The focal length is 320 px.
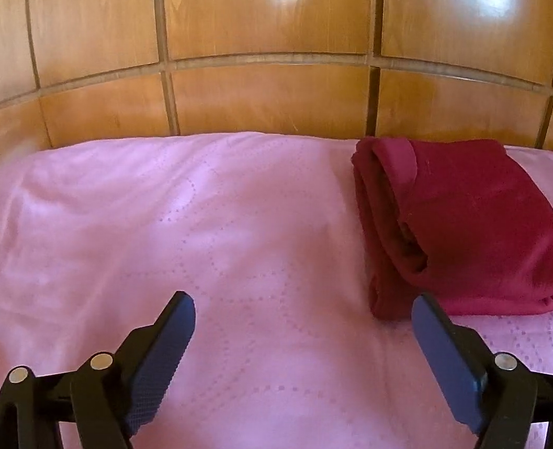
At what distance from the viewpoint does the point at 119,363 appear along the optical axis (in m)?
0.07

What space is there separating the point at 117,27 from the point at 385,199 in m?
0.58

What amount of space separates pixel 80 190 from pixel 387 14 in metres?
0.56

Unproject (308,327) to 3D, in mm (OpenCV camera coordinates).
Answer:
(24, 81, 241)

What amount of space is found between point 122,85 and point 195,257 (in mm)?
482

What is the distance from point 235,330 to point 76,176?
40.2 centimetres

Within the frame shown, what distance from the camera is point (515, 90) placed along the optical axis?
44.7cm

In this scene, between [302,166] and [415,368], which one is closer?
[415,368]

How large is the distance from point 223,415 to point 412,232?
0.19 metres

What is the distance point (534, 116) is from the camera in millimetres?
465

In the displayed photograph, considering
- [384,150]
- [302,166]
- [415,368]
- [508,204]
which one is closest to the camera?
[415,368]

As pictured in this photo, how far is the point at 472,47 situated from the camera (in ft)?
1.38

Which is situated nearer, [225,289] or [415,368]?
[415,368]

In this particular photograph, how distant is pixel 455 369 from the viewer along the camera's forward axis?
0.07 meters

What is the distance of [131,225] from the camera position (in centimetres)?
34.7

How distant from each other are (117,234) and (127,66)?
406mm

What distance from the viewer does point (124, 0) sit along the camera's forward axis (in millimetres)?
449

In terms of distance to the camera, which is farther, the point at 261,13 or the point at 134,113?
the point at 134,113

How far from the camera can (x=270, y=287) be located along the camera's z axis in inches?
10.87

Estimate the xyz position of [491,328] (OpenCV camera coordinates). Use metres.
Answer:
(0.173, 0.087, 0.209)

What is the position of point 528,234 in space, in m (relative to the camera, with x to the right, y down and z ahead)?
(0.210, 0.011, 0.209)

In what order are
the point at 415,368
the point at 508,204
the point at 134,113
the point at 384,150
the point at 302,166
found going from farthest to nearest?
the point at 134,113 > the point at 302,166 > the point at 384,150 > the point at 508,204 > the point at 415,368

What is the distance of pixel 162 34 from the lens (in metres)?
0.50
